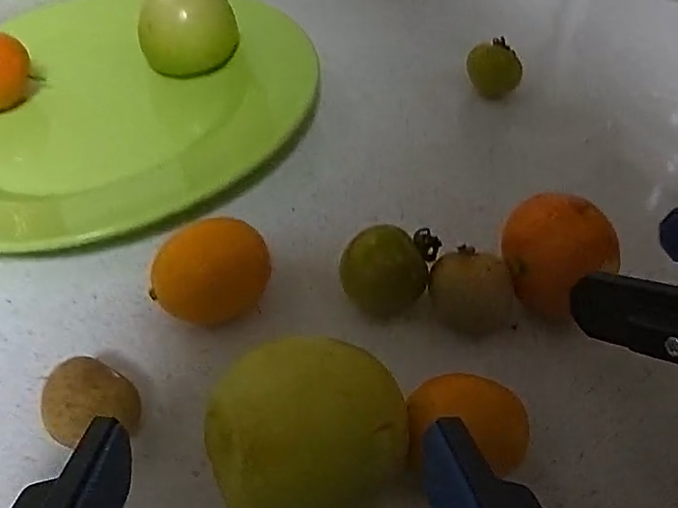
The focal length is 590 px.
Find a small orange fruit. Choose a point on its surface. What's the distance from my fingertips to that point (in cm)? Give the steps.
Where the fingertips would meet: at (274, 431), depth ≈ 13.1 cm
Small orange fruit: at (210, 276), depth ≈ 17.6 cm
Ahead = object depth − fingertip depth = 17.6 − 13.1 = 4.5 cm
Right of the fingertips ≈ -1.9 cm
Down from the fingertips ≈ -3.5 cm
Distance = √(ahead² + right² + down²) = √(4.5² + (-1.9)² + (-3.5)²) = 6.0 cm
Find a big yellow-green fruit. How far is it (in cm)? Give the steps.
Location: (306, 420)
Edge pixels: (208, 454), (406, 410)
Span in the image = √((406 − 208)² + (454 − 410)²) = 203 px
Real span ≈ 4.7 cm
Depth = focal length × real span ÷ span in the image = 590 × 4.7 ÷ 203 = 13.7 cm
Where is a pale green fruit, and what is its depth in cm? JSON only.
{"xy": [187, 28], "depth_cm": 25.9}
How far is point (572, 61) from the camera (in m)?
0.30
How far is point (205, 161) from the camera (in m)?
0.23
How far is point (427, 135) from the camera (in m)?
0.26
